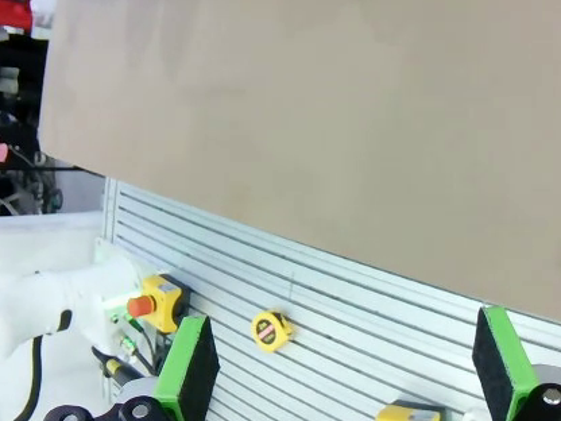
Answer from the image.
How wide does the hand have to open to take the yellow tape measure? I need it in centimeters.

I'd put it at 6.2 centimeters.

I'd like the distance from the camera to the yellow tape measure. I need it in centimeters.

About 70.2 centimeters.

